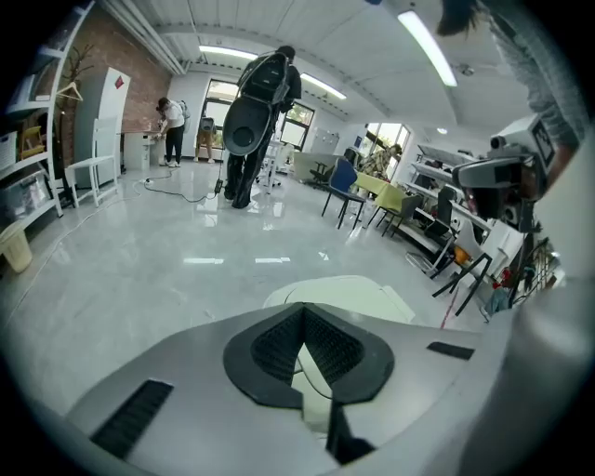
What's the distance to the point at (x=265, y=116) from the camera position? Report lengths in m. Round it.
0.94 m
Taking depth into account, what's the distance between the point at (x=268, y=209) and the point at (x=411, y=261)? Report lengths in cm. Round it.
202 cm
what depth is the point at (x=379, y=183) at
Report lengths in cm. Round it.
182 cm
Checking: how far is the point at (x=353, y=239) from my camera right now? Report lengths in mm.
1629 mm
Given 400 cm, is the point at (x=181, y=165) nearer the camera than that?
yes
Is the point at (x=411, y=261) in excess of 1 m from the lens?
yes
